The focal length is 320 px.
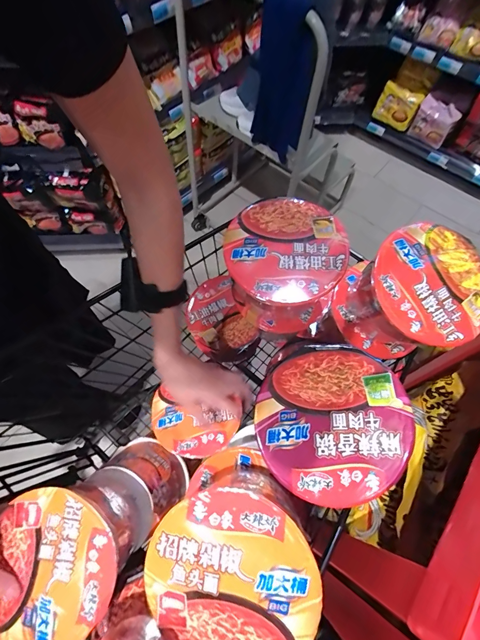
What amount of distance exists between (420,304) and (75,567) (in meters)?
0.460

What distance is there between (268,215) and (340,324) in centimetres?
19.0

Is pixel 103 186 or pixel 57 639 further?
pixel 103 186

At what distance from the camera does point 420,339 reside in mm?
353

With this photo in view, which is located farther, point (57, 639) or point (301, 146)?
point (301, 146)

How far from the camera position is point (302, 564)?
0.259m

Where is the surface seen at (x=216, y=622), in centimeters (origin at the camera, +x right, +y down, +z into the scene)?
(-1.9, 25.0, 26.5)

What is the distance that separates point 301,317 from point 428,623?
33.5 centimetres

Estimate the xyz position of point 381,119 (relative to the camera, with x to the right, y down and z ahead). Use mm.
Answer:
(847, -1199, 1919)

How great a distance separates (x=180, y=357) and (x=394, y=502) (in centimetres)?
31.7

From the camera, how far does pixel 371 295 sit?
384mm

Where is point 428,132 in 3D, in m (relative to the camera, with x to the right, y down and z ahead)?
(0.978, -0.975, 1.673)

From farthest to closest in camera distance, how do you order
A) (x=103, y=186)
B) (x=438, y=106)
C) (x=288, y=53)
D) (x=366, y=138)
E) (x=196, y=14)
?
1. (x=366, y=138)
2. (x=438, y=106)
3. (x=196, y=14)
4. (x=103, y=186)
5. (x=288, y=53)

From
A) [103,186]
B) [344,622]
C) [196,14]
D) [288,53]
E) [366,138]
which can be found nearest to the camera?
[344,622]

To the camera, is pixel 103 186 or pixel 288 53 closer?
pixel 288 53

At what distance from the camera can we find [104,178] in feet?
3.904

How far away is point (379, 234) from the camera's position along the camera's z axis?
1.719 m

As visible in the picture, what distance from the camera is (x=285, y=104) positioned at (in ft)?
3.028

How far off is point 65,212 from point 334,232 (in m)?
1.291

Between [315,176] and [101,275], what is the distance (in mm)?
1023

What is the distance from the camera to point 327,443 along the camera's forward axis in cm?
30.7

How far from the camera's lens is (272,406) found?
0.317 m

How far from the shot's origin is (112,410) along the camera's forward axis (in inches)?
29.72
